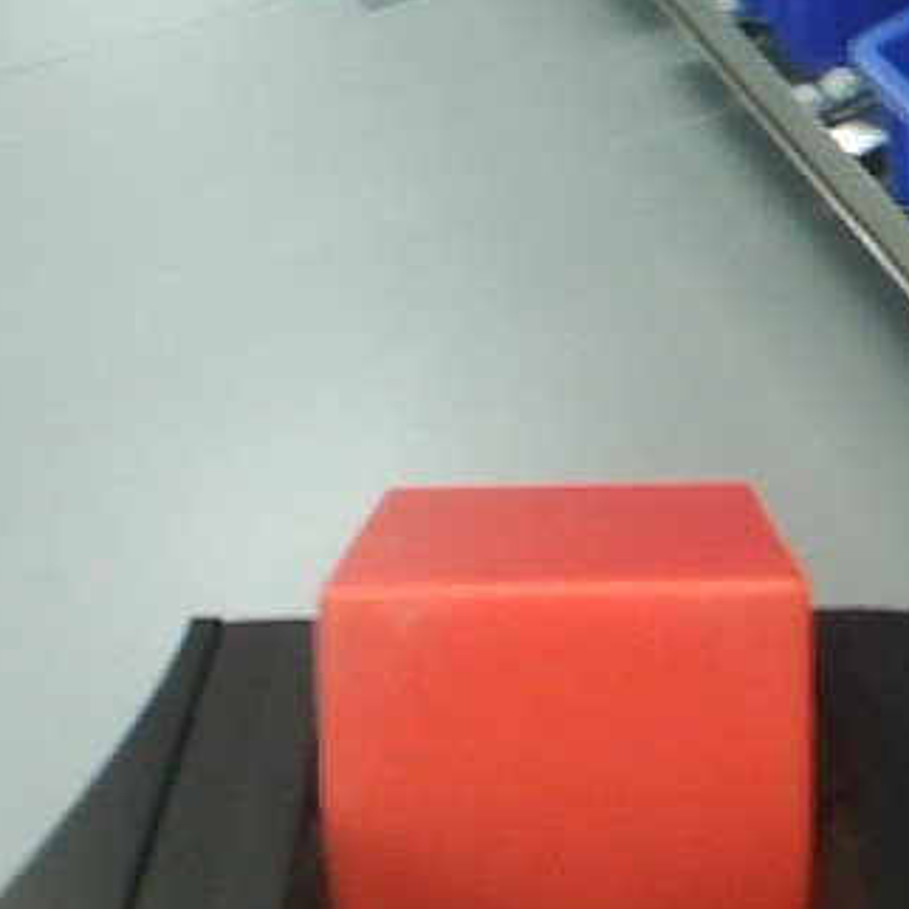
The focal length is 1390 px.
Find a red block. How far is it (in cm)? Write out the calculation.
Position in the image: (568, 673)
Edge pixels: (323, 771), (812, 766)
Apparent size = √((812 - 323)² + (771 - 766)²) = 489 px
True size ≈ 3.4 cm
Depth = focal length · true size / apparent size = 1390 · 3.4 / 489 = 9.7 cm
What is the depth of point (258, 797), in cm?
9.2
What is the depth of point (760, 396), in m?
1.310
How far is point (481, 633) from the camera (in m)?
0.095
